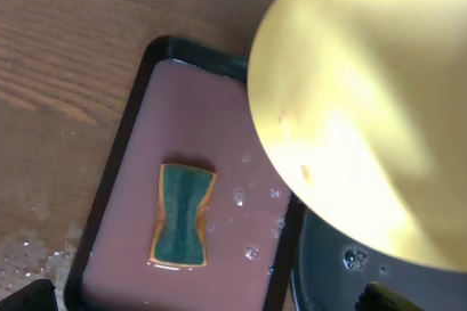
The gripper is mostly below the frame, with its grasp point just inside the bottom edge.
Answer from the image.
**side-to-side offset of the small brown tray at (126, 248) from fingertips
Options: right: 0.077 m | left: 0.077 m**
left: 0.077 m

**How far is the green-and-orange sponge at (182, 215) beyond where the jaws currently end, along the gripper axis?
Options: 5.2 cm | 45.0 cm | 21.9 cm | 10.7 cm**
21.9 cm

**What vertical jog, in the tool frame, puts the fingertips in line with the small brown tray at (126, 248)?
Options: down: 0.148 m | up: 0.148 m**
down: 0.148 m

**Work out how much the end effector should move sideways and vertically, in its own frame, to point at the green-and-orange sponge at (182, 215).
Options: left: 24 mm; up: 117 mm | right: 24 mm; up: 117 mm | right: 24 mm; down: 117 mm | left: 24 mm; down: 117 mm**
left: 24 mm; down: 117 mm

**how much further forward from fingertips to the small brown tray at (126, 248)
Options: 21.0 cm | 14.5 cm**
21.0 cm

